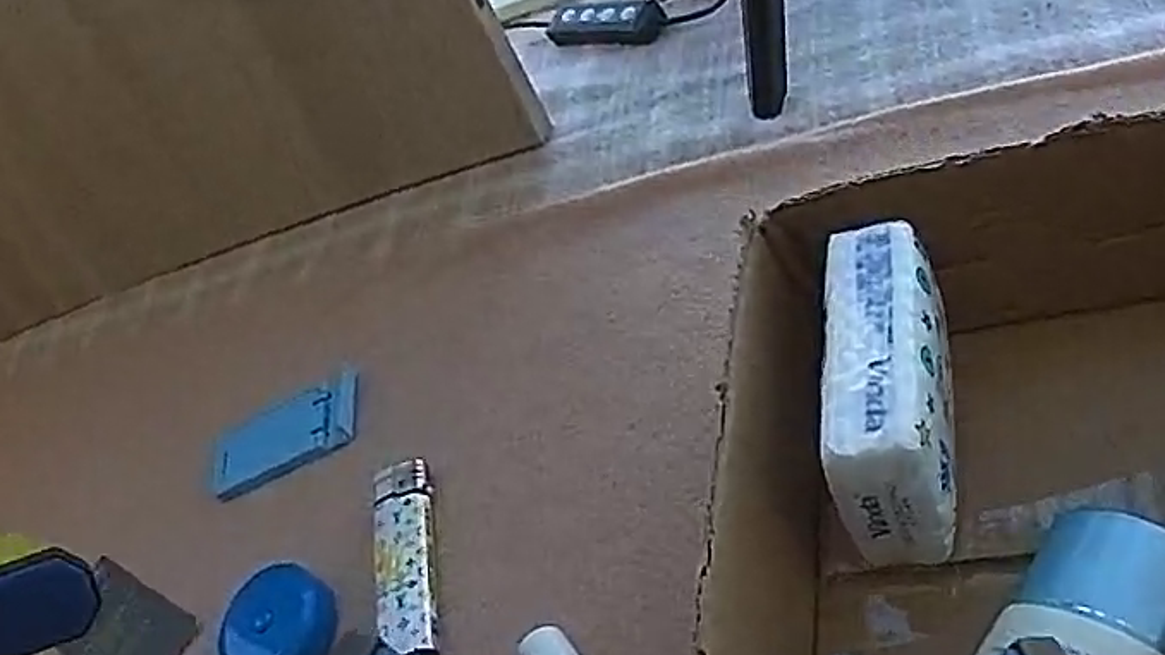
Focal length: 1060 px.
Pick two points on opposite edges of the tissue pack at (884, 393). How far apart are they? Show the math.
Physical span ≈ 9.0 cm
Opposite edges: (876, 223), (893, 566)
Span in the image = sqrt((893 - 876)^2 + (566 - 223)^2) = 343 px
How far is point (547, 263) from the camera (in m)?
0.429
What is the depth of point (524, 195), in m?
0.472
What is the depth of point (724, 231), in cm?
39.7
